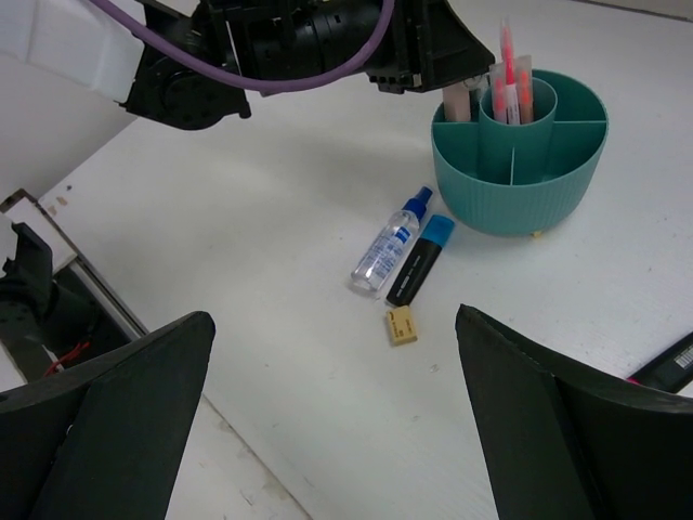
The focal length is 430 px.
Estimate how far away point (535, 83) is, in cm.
36.8
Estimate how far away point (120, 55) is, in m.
0.27
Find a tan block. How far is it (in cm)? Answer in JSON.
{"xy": [401, 324], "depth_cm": 39.6}
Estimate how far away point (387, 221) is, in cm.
47.2
